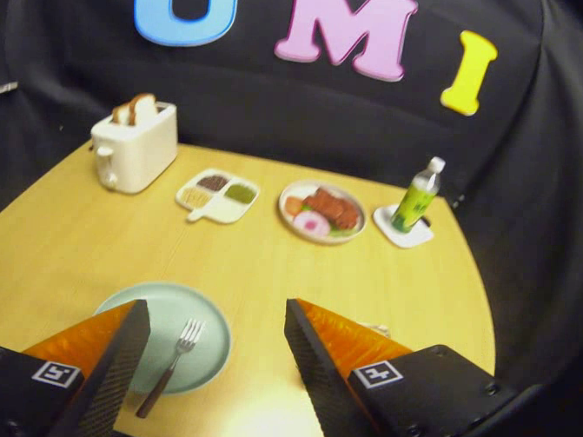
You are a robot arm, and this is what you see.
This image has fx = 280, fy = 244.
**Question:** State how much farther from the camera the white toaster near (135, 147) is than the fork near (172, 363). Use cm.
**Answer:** 18

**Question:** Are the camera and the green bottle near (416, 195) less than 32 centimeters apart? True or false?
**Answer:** False

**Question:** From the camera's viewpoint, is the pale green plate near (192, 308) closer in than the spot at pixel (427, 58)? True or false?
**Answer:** True

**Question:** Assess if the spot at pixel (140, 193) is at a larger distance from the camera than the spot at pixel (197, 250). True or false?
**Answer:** True

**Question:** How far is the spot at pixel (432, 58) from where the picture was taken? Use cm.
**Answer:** 59

